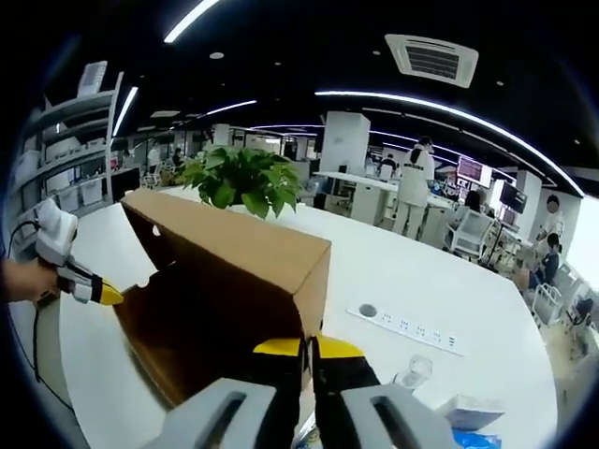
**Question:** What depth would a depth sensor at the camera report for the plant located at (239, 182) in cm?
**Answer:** 49.4 cm

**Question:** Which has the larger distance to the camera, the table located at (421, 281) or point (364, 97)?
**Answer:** point (364, 97)

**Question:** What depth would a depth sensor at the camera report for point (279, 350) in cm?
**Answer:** 8.6 cm

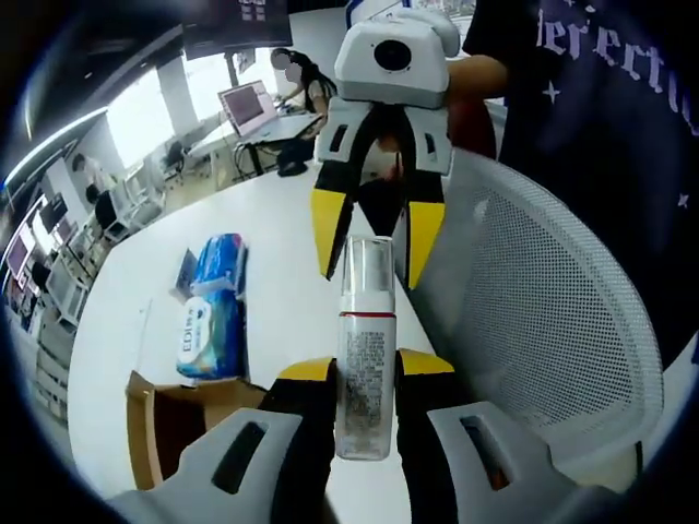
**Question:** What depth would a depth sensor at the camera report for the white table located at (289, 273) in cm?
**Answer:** 40.6 cm

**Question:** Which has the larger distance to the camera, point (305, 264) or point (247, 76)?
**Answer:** point (247, 76)

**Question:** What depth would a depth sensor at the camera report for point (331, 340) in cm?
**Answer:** 30.9 cm

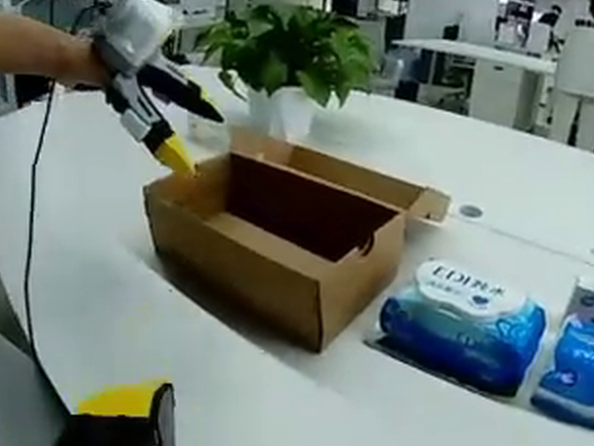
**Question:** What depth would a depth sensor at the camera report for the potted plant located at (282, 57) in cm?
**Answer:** 74.8 cm

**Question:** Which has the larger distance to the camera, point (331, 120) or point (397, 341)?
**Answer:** point (331, 120)

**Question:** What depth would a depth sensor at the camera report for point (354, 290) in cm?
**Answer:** 39.7 cm

